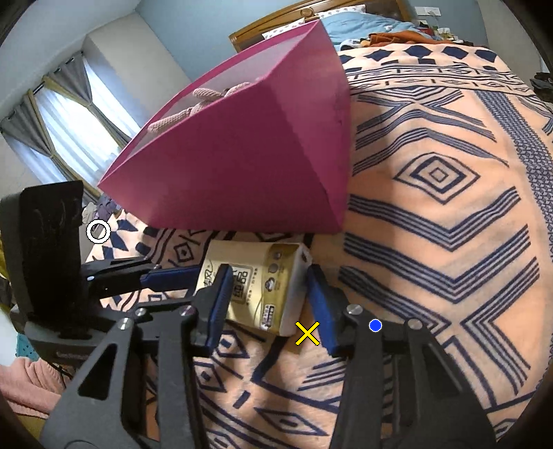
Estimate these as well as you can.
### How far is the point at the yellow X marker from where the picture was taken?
Approximately 108 mm.

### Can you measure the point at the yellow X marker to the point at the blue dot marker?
Approximately 55 mm.

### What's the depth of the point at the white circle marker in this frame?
Approximately 1648 mm.

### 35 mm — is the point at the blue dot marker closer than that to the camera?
No.

